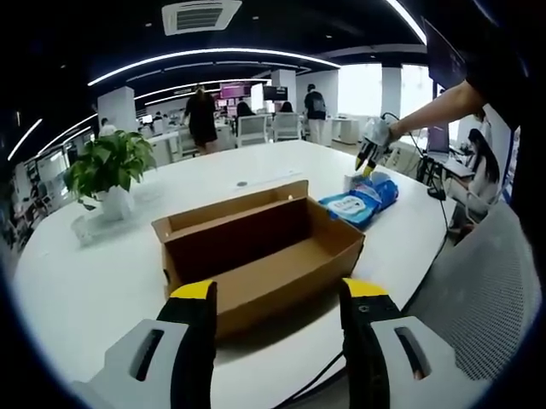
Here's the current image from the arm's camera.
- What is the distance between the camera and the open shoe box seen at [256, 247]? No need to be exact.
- ~34 cm
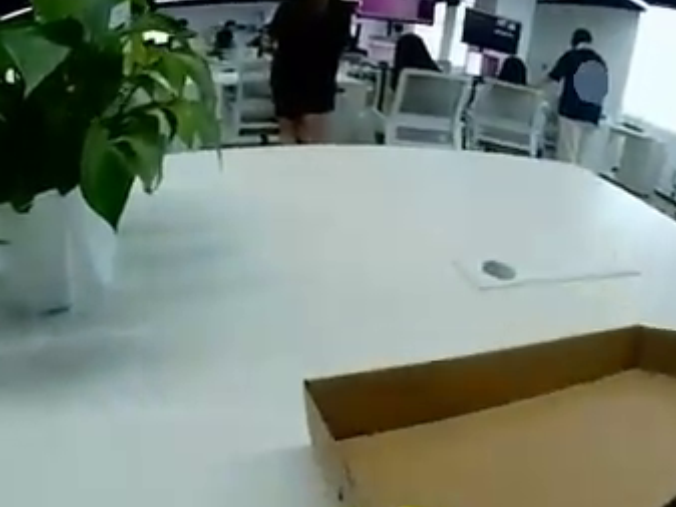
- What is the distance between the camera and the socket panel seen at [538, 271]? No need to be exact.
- ~47 cm
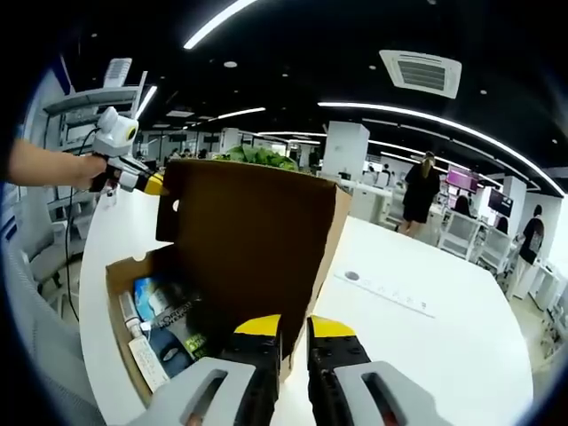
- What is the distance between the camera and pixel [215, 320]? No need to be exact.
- ~21 cm
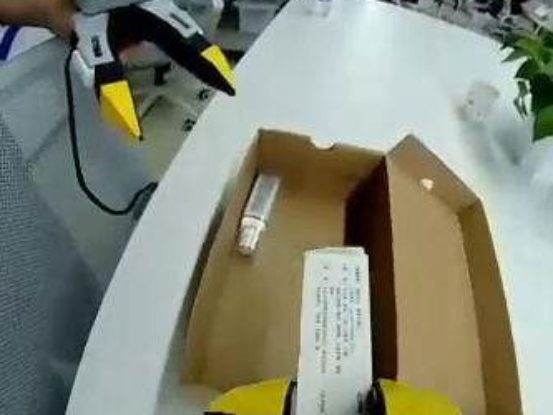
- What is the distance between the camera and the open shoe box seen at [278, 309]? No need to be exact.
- ~34 cm
